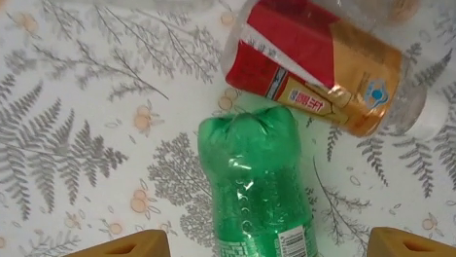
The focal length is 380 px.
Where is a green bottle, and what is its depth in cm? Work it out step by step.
Position in the image: (255, 197)
Opposite edges: (215, 236), (312, 220)
Span in the image = √((312 - 215)² + (236 - 220)²) = 98 px
Real span ≈ 5.7 cm
Depth = focal length × real span / span in the image = 380 × 5.7 / 98 = 22.1 cm
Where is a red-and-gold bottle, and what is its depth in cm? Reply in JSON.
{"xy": [324, 65], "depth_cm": 20.3}
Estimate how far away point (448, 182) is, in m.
0.262
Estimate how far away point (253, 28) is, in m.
0.200
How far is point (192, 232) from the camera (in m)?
0.272
